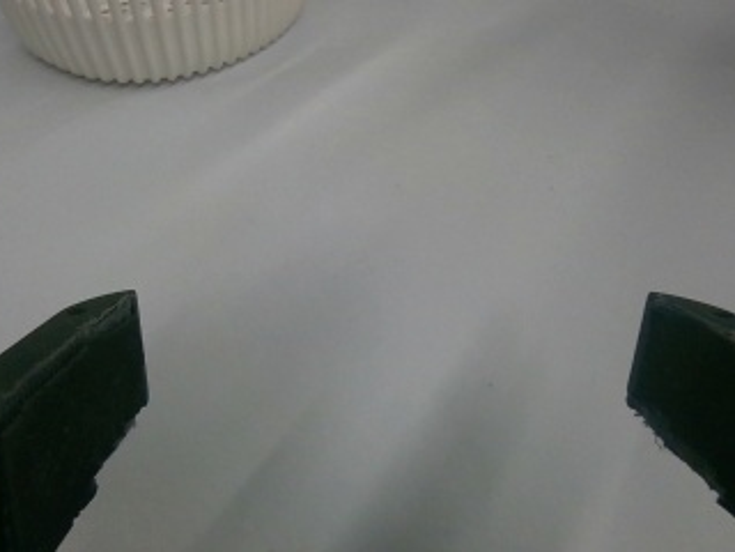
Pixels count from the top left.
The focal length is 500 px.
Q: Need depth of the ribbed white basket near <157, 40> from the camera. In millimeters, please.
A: Approx. 201 mm.
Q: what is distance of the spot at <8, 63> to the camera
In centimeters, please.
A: Approx. 22.4 cm.
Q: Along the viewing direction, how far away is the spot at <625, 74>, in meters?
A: Approx. 0.270 m.
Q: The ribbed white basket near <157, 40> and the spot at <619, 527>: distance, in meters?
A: Approx. 0.233 m.
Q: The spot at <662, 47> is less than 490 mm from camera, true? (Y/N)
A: Y.
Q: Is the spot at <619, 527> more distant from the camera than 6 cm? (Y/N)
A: Y.
